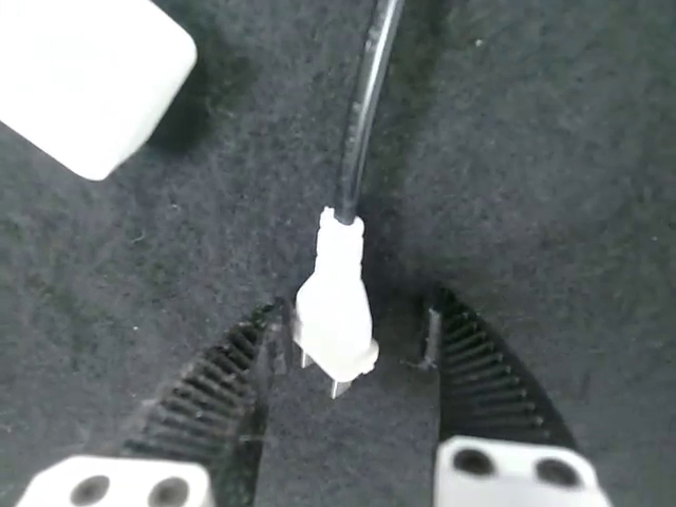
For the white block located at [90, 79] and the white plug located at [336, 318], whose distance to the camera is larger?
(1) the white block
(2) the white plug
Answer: 2
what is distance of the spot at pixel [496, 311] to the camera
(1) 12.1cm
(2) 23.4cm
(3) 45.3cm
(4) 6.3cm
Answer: 1
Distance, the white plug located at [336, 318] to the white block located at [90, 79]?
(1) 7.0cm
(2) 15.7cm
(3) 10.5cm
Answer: 1
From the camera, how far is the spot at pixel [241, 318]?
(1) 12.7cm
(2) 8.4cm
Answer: 1
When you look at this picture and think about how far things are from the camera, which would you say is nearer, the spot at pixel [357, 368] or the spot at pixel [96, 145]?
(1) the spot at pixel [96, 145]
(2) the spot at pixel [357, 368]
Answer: 1
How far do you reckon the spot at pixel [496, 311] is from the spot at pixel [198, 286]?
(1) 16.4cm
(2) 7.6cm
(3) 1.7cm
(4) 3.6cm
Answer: 2
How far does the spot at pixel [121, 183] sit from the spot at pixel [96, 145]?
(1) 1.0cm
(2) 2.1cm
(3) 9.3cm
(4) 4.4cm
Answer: 2
